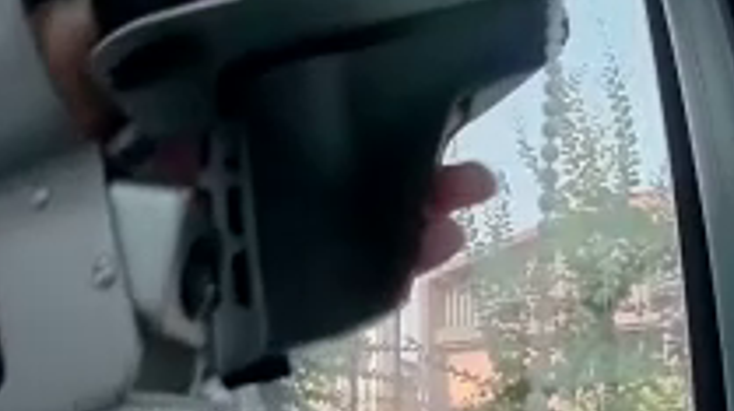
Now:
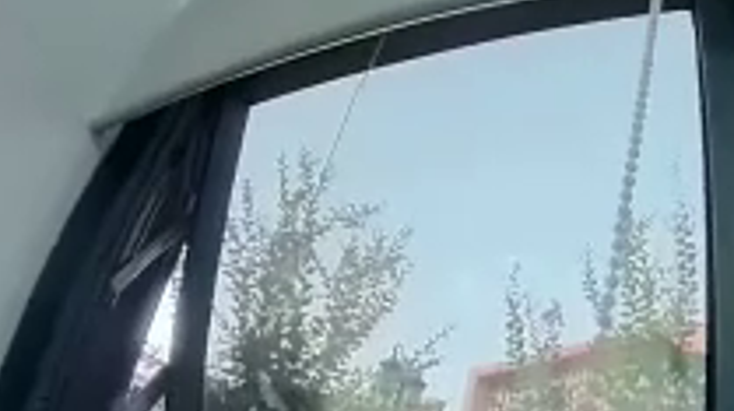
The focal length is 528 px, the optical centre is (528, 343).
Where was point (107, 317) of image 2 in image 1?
hidden
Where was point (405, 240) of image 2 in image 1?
hidden
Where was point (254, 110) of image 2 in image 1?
hidden
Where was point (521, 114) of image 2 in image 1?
out of view
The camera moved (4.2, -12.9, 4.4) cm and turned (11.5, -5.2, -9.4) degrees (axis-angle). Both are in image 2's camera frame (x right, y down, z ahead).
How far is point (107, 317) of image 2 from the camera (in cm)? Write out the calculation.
Same point in image 1: hidden, so can't triangulate
Estimated depth ≈ 54.0 cm
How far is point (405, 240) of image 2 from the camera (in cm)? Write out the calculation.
Same point in image 1: hidden, so can't triangulate
Estimated depth ≈ 55.7 cm
